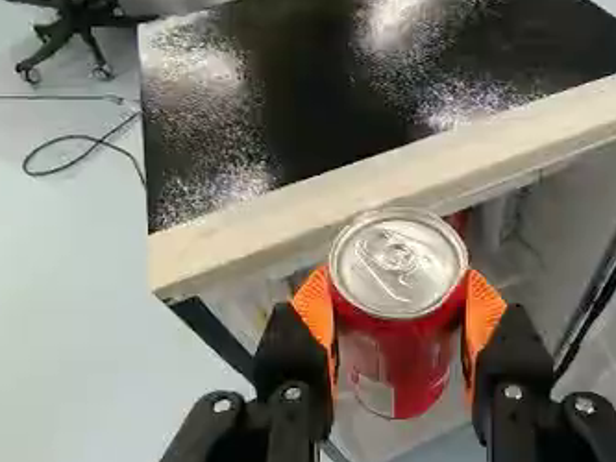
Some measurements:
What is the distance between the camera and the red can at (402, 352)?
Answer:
172mm
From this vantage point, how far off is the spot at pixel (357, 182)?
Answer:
329mm
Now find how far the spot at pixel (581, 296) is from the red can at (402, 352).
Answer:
545mm
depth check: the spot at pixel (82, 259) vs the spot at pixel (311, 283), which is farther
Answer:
The spot at pixel (82, 259)
